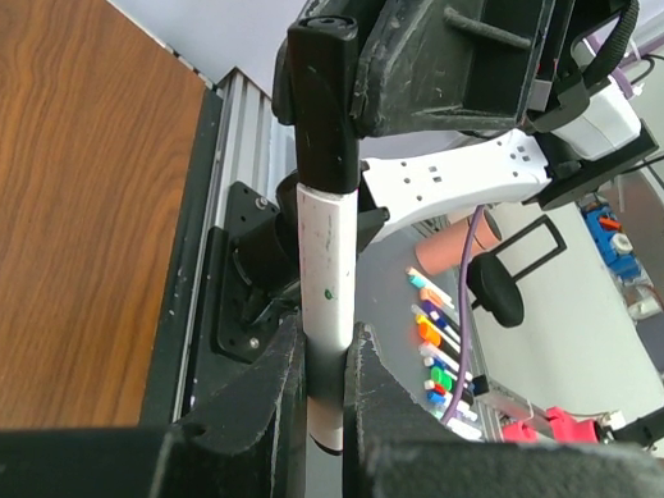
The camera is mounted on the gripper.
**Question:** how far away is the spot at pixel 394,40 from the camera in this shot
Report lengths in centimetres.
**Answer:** Around 8.7 centimetres.

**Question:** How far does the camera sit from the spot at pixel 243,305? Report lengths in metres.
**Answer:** Estimated at 0.459 metres.

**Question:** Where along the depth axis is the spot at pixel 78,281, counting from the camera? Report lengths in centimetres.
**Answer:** Maybe 35.3 centimetres.

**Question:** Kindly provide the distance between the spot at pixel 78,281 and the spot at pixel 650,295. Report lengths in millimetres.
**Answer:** My estimate is 2508 millimetres.

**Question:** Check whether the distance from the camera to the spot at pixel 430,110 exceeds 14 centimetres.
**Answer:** Nope.

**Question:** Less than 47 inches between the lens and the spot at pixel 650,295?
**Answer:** Nope.

